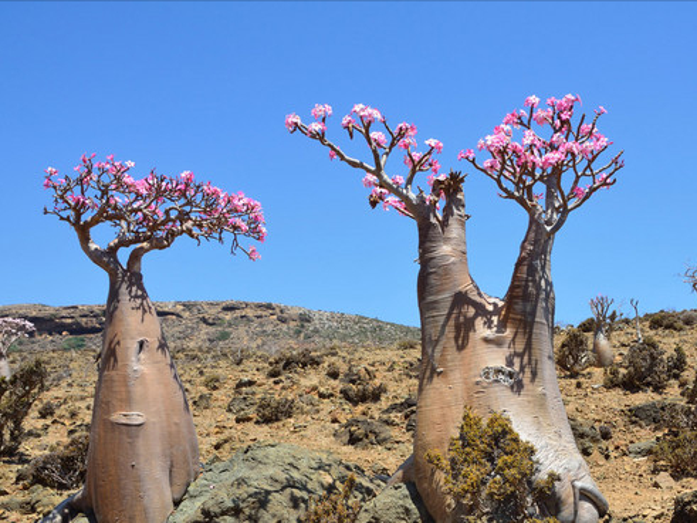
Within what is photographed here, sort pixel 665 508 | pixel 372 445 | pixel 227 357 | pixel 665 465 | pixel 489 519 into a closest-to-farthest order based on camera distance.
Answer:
pixel 489 519, pixel 665 508, pixel 665 465, pixel 372 445, pixel 227 357

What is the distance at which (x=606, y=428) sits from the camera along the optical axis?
10354 millimetres

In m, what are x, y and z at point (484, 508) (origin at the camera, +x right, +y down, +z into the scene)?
(1.14, 2.06, 5.61)

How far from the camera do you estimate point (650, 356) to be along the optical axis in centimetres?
1304

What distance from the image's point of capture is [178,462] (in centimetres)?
704

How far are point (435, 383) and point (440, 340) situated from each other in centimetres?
41

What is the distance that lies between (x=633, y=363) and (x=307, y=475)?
28.3ft

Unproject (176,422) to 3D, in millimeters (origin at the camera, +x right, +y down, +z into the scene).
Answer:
(-1794, 1685, 7111)

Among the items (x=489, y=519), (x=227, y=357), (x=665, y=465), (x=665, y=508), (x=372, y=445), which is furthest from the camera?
(x=227, y=357)

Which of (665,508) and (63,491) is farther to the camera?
(63,491)

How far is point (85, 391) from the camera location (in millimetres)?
16443

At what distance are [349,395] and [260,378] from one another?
309cm

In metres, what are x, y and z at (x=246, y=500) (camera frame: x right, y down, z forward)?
(-0.93, 2.18, 6.18)

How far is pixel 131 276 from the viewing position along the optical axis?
7.55 meters

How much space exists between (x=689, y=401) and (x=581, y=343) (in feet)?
11.5

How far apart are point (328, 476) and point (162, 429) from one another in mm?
1767

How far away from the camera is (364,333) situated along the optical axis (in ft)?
147

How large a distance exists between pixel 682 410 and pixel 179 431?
7.49m

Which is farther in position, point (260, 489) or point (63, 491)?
point (63, 491)

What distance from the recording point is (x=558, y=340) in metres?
18.9

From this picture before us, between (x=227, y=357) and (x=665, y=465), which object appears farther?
(x=227, y=357)

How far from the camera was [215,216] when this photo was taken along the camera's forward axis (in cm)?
835

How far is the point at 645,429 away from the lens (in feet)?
34.8
